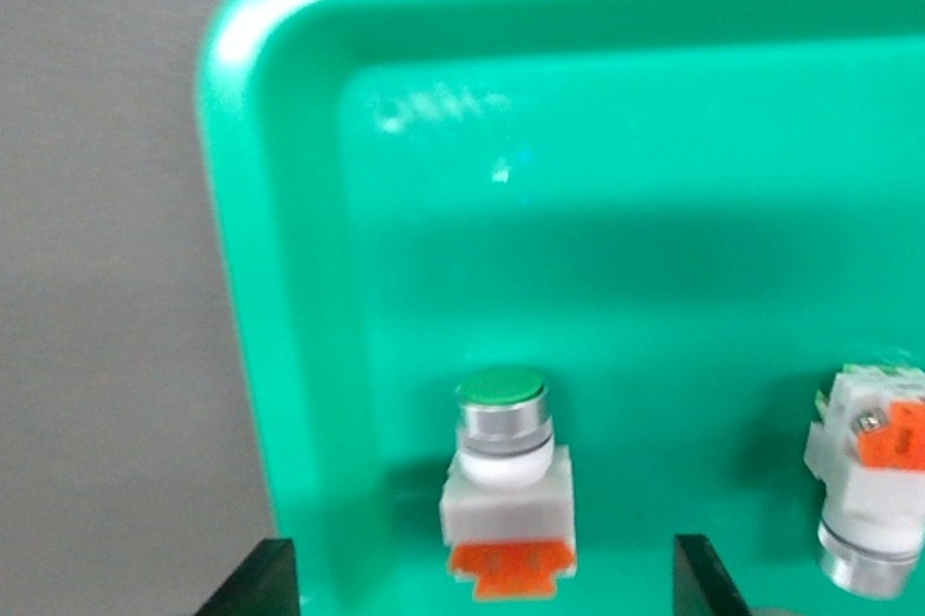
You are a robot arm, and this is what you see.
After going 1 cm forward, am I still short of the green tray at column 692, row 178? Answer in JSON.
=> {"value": true}
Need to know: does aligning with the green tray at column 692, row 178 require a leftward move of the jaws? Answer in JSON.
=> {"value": false}
